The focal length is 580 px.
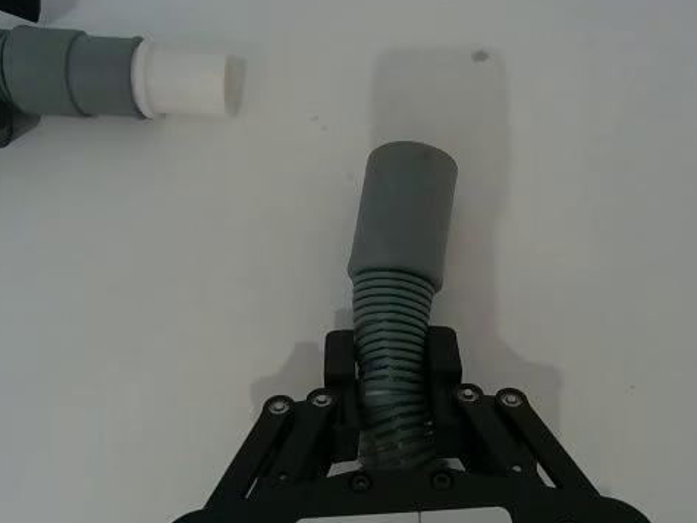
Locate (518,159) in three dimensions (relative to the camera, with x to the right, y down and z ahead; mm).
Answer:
(62, -37, 209)

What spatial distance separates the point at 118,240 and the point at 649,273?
0.185 metres

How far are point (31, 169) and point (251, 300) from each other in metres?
0.100

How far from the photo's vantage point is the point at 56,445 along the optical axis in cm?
18.7

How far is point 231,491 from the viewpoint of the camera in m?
0.132

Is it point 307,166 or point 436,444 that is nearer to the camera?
point 436,444

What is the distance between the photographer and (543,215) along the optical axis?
201mm

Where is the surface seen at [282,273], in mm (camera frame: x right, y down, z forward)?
(-23, 4, 200)

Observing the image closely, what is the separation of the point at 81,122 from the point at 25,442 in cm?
11.7

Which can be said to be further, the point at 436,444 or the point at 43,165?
the point at 43,165

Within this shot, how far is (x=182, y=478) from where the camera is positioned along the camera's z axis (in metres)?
0.179

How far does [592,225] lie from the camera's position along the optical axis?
0.198m

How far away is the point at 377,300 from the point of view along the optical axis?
0.172 m

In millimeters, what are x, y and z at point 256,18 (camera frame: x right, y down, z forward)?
(-37, -98, 237)

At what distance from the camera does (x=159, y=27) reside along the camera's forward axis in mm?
238

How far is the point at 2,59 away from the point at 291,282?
12.5 centimetres

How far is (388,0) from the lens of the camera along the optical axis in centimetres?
23.6

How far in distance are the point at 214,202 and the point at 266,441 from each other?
0.320 ft

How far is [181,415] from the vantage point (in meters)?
0.186

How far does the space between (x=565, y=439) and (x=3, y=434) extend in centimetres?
18.3
